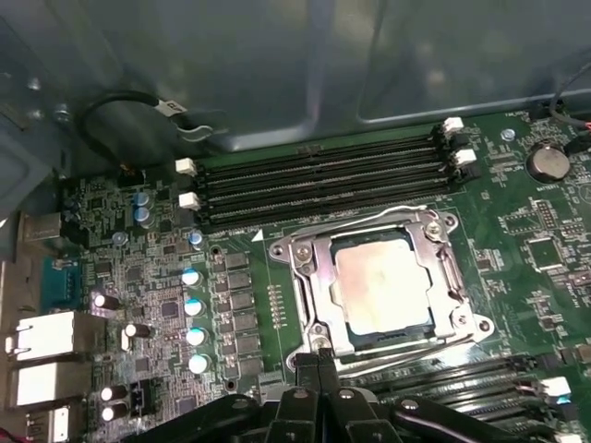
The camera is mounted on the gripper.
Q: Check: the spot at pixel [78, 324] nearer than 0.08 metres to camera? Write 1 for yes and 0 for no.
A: 0
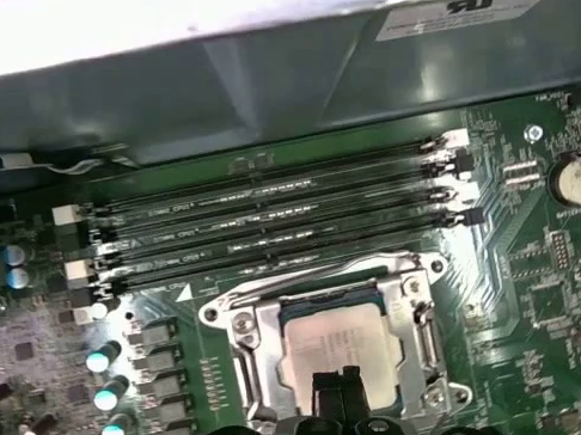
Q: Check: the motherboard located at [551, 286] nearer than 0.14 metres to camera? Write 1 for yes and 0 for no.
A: 0
